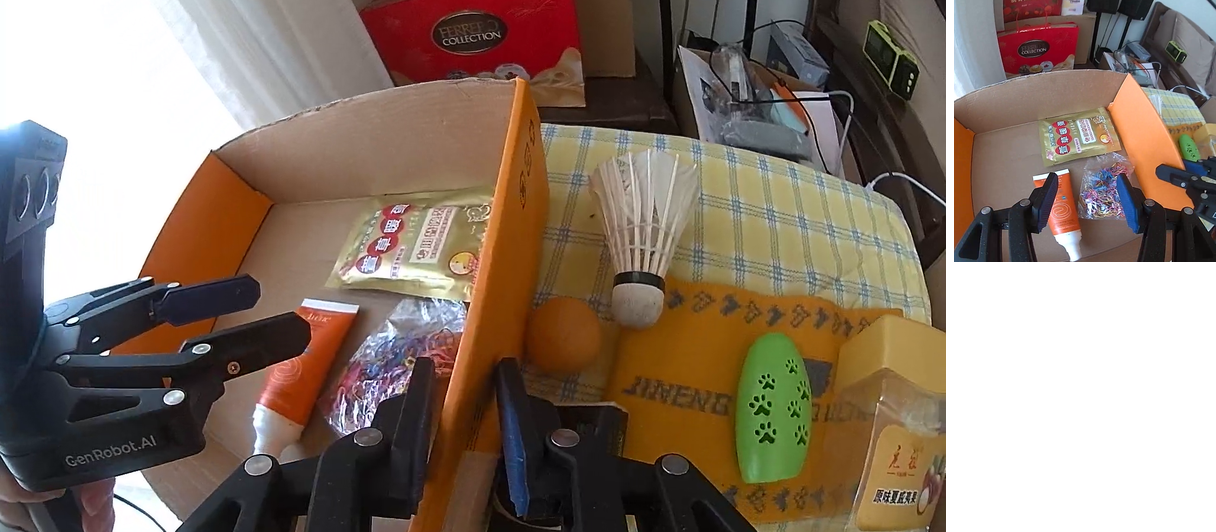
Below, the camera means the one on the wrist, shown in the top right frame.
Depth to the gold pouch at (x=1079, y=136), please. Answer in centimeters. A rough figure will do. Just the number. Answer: 22
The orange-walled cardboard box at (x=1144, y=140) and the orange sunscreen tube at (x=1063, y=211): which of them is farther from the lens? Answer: orange-walled cardboard box
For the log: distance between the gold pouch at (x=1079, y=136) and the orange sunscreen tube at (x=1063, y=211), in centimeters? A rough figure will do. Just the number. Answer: 12
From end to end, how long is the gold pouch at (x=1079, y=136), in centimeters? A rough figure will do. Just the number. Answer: 12
